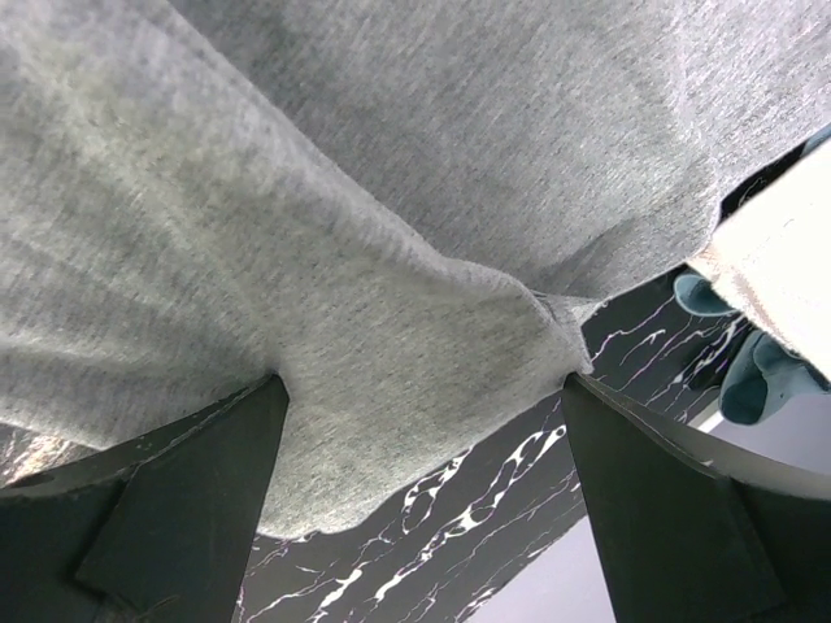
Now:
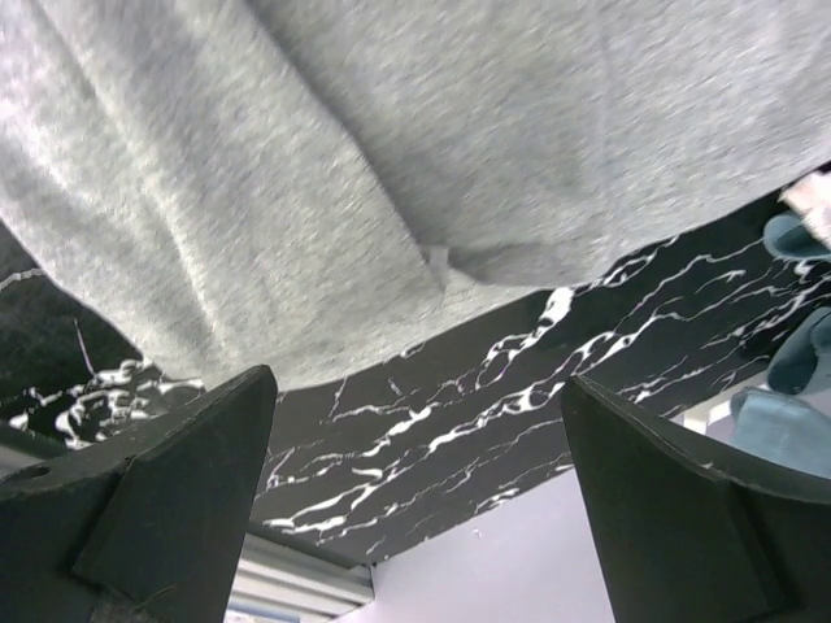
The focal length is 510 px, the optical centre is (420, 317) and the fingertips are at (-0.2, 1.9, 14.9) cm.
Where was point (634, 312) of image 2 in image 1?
[557, 407]
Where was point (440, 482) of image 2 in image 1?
[404, 617]
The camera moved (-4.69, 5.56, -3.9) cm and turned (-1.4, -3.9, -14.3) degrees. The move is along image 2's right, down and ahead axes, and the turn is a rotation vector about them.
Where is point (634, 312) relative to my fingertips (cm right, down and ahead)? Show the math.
Same point in image 1: (557, 407)
Lens distortion: small
Without the rotation = (557, 407) rotated by (1.4, 3.9, 14.3) degrees = (568, 432)
Disparity in y = 432 − 312 = 120 px
Pixels from centre = 432 − 317 = 115 px
Depth = (focal length × move down − pixels from centre × move ahead) / disparity = (510 × 5.56 − 115 × (-3.9)) / 120 = (2835.6 − (-448.5)) / 120 = 3284.1 / 120 = 27.4 cm
Right of the camera = (x − centre x) × depth / focal length = (634 − 420) × 27.4 / 510 = 11.5 cm
Down from the camera = (y − centre y) × depth / focal length = (312 − 317) × 27.4 / 510 = -0.3 cm
Offset = (right, down, depth) − fingertips = (11.5, -0.3, 27.4) − (-0.2, 1.9, 14.9) = (11.7, -2.2, 12.5) cm
If I closed now, would that point be between the fingertips? no
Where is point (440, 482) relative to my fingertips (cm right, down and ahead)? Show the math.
Same point in image 1: (404, 617)
Lens distortion: small
Without the rotation = (404, 617) rotated by (1.4, 3.9, 14.3) degrees = (368, 591)
Disparity in y = 591 − 482 = 109 px
Pixels from centre = 591 − 317 = 274 px
Depth = (focal length × move down − pixels from centre × move ahead) / disparity = (510 × 5.56 − 274 × (-3.9)) / 109 = (2835.6 − (-1068.6)) / 109 = 3904.2 / 109 = 35.8 cm
Right of the camera = (x − centre x) × depth / focal length = (440 − 420) × 35.8 / 510 = 1.4 cm
Down from the camera = (y − centre y) × depth / focal length = (482 − 317) × 35.8 / 510 = 11.6 cm
Offset = (right, down, depth) − fingertips = (1.4, 11.6, 35.8) − (-0.2, 1.9, 14.9) = (1.6, 9.7, 20.9) cm
If I closed now, would that point be between the fingertips? no
